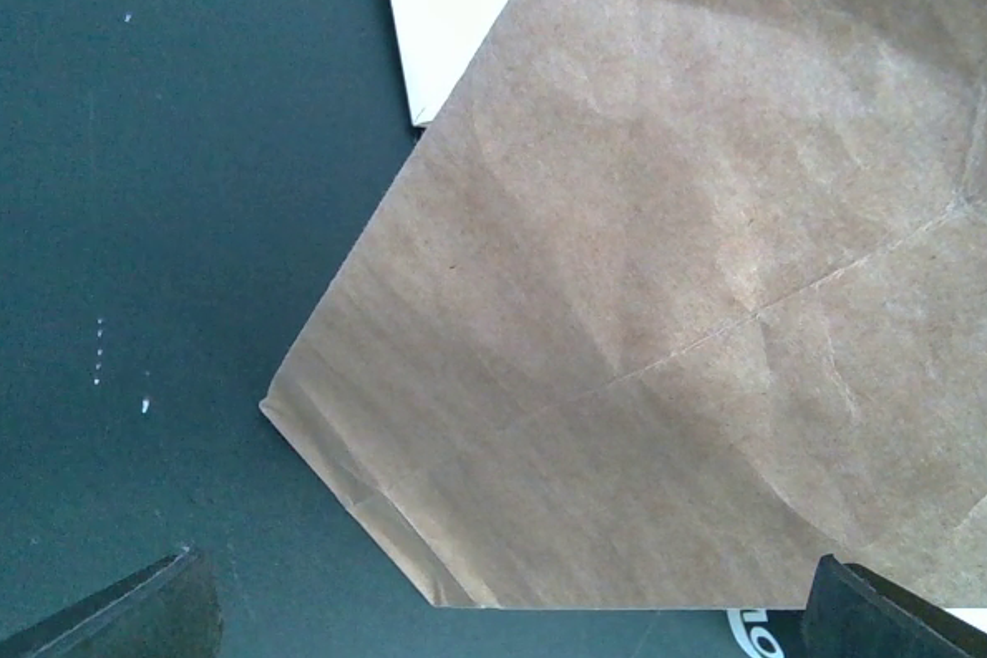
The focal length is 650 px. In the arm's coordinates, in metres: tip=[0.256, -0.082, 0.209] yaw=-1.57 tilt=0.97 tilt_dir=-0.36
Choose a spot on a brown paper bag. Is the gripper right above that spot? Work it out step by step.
Brown paper bag: pixel (675, 329)
Spot straight below the gripper: (290, 643)
Offset right in the picture ≈ 0.027 m
Offset up in the picture ≈ 0.046 m
Picture right, in the arm's axes = (cos(yaw), sin(yaw)) = (cos(-1.57), sin(-1.57)) = (0.001, -1.000)
Picture up, in the arm's axes = (-sin(yaw), cos(yaw)) = (1.000, 0.001)
Move = offset right × picture right + offset up × picture up = 0.027 × (0.001, -1.000) + 0.046 × (1.000, 0.001) = (0.046, -0.027) m
Target = tip + move = (0.256, -0.082) + (0.046, -0.027) = (0.302, -0.109) m
Distance to move = √(0.046² + (-0.027)²) = 0.053 m
Lined up (within 0.02 m)? 0.053 ≥ 0.02, so no
